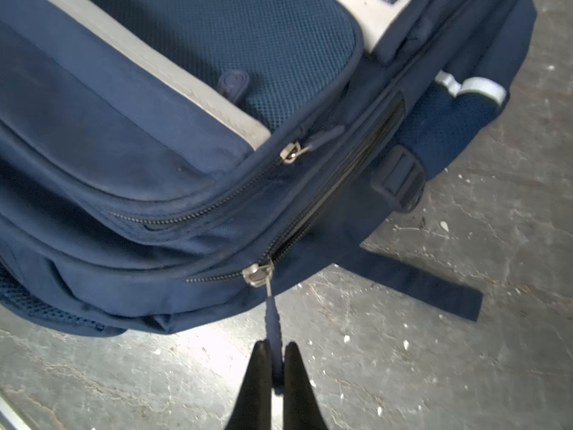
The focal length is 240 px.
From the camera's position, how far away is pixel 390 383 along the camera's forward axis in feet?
0.693

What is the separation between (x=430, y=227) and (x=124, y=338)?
1.020ft

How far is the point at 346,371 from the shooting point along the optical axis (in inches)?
8.46

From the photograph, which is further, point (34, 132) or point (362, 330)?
point (362, 330)

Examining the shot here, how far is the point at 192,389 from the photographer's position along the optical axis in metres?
0.222

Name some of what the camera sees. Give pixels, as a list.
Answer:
- silver slider (258,273)

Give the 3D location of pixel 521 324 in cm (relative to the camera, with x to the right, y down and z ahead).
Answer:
(19.7, 8.6, 21.1)

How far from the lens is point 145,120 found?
0.097 m

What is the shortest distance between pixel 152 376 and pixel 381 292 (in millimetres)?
228

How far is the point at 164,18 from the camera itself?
118 mm

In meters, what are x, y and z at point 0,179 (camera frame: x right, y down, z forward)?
(-0.137, -0.016, 0.109)

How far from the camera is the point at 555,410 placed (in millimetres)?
201

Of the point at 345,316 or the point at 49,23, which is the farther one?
the point at 345,316

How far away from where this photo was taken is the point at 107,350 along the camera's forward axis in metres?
0.233

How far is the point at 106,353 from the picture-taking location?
0.233 m

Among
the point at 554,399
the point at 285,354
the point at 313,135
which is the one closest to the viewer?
the point at 285,354

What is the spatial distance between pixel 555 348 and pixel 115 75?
1.142 ft

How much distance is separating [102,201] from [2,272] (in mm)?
165
